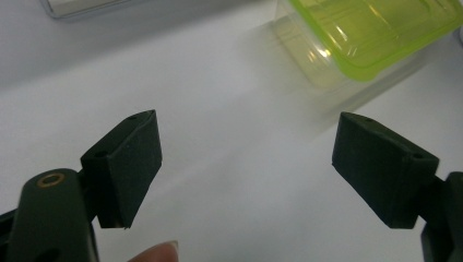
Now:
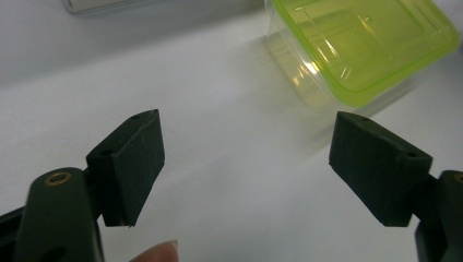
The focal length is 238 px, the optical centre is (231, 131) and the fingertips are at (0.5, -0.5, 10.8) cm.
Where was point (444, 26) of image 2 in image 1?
[450, 3]
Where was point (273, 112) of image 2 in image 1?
[280, 96]
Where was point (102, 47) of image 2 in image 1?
[88, 49]
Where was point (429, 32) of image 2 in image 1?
[434, 9]
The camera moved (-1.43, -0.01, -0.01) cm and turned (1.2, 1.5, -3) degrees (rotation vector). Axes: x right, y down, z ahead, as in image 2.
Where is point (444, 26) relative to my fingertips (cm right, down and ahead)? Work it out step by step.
In image 1: (450, 3)
Lens distortion: small
With the camera's turn undone = (450, 3) rotated by (-1.2, -1.5, 3) degrees = (443, 23)
Shift in y = 23 − 26 = -3 px, too small to triangulate
Depth ≈ 20.5 cm
Right of the camera ≈ 18.5 cm
Down from the camera ≈ -9.1 cm
From the fingertips = (right, down, depth) − fingertips = (18.5, -9.1, 20.5) − (0.5, -0.5, 10.8) = (18.0, -8.6, 9.7) cm
Between the fingers? no
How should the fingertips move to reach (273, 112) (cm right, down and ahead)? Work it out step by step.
In image 1: (280, 96)
Lens distortion: small
With the camera's turn undone = (280, 96) rotated by (-1.2, -1.5, 3) degrees = (275, 104)
Shift in y = 104 − 112 = -8 px, too small to triangulate
Depth ≈ 19.6 cm
Right of the camera = (x − centre x) × depth / focal length = (273 − 231) × 19.6 / 238 = 3.5 cm
Down from the camera = (y − centre y) × depth / focal length = (112 − 131) × 19.6 / 238 = -1.6 cm
From the fingertips = (right, down, depth) − fingertips = (3.5, -1.6, 19.6) − (0.5, -0.5, 10.8) = (3.0, -1.1, 8.8) cm
Between the fingers? no
